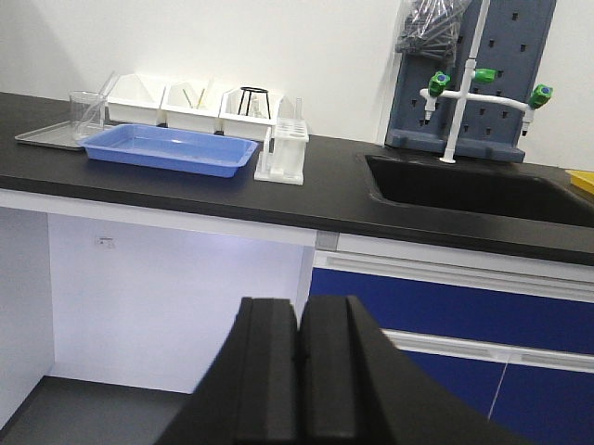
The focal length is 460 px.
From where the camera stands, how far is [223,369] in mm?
86

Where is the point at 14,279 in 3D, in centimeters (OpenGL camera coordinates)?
(-65.1, -16.6, -108.0)

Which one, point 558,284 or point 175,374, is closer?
point 558,284

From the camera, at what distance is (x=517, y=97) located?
4.505 ft

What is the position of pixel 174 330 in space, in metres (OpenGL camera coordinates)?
(-0.335, -0.341, -1.286)

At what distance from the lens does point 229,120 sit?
1.237 metres

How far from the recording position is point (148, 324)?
128.3 cm

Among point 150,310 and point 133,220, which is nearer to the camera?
point 133,220

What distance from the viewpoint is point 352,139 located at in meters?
1.461

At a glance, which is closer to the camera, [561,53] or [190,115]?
[190,115]

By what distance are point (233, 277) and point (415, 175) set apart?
572mm

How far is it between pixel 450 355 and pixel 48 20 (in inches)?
56.11

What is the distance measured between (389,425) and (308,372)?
0.024 metres

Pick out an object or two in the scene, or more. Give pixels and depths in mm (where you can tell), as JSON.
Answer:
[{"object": "rack", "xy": [282, 148], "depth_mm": 915}, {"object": "beaker", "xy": [86, 113]}]

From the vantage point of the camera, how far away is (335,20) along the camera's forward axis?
1.353 m

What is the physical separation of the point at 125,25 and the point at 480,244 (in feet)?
3.889

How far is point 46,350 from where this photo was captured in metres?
1.296

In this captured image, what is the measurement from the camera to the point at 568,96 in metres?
1.411
